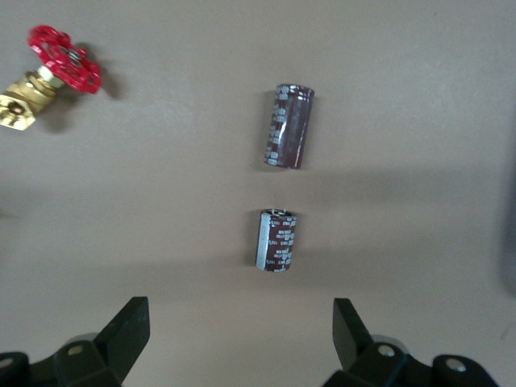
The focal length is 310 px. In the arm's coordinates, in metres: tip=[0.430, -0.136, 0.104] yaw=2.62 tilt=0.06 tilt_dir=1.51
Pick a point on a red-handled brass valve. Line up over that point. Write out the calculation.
Red-handled brass valve: at (57, 68)
Going straight down, the gripper lands at: (245, 249)
Error right in the image: about -0.120 m
Error up in the image: about 0.143 m
Image right, in the arm's axes = (cos(yaw), sin(yaw)) = (cos(2.62), sin(2.62)) = (-0.867, 0.498)
Image up, in the arm's axes = (-sin(yaw), cos(yaw)) = (-0.498, -0.867)
Move = error right * image right + error up * image up = -0.120 * (-0.867, 0.498) + 0.143 * (-0.498, -0.867) = (0.033, -0.184) m
Goal = tip + move = (0.430, -0.136) + (0.033, -0.184) = (0.463, -0.320) m
Distance to move = sqrt(0.033^2 + (-0.184)^2) = 0.187 m
Lined up to begin with (within 0.02 m)? 0.187 >= 0.02, so no
